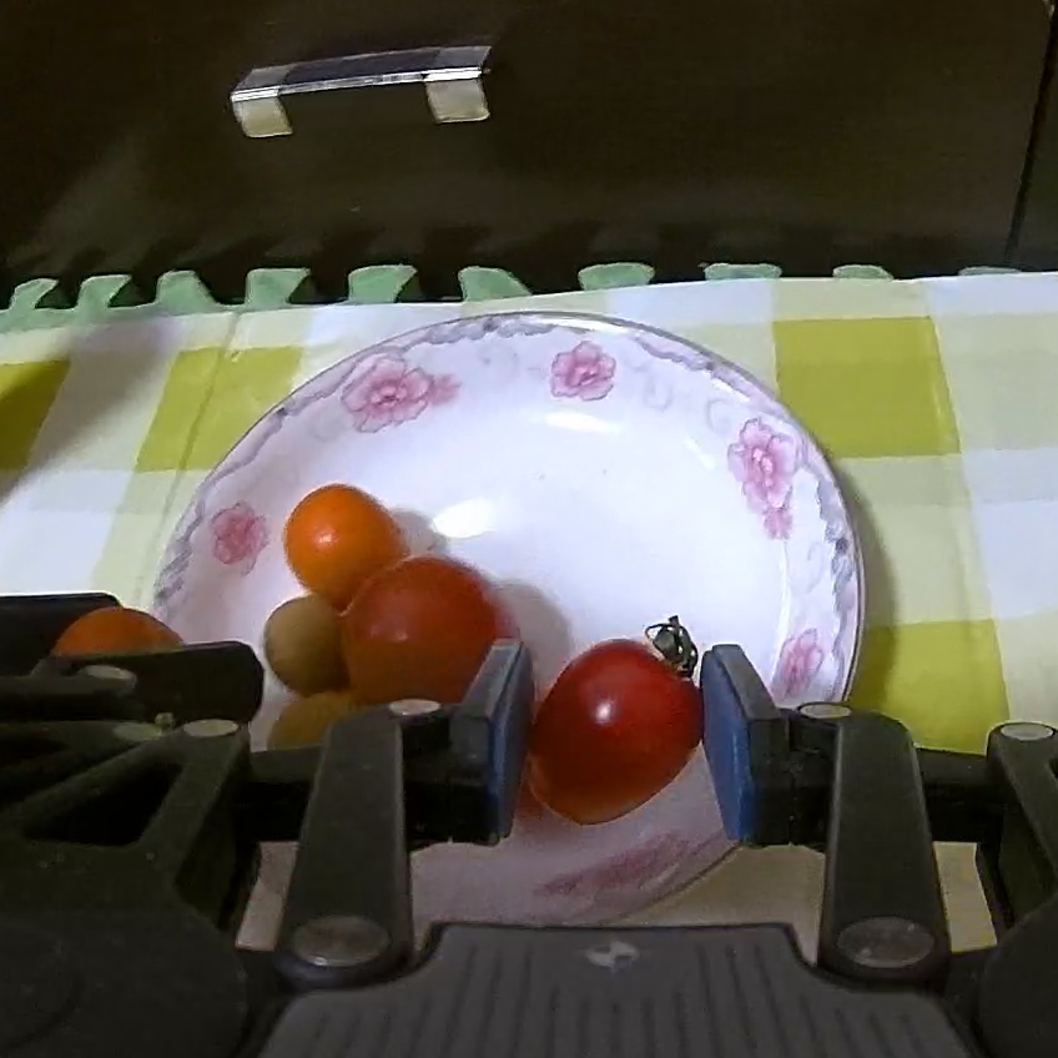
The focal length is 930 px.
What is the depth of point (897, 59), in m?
0.270
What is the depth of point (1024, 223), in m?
0.305
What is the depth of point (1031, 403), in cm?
28.0
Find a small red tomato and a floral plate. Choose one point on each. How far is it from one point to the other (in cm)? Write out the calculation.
Small red tomato: at (613, 735), depth ≈ 13.5 cm
Floral plate: at (619, 475), depth ≈ 27.2 cm
Gap in the image plane ≈ 3.5 cm
Depth gap = 27.2 - 13.5 = 13.7 cm
Distance = √(gap in the image plane² + depth gap²) = √(3.5² + 13.7²) = 14.1 cm
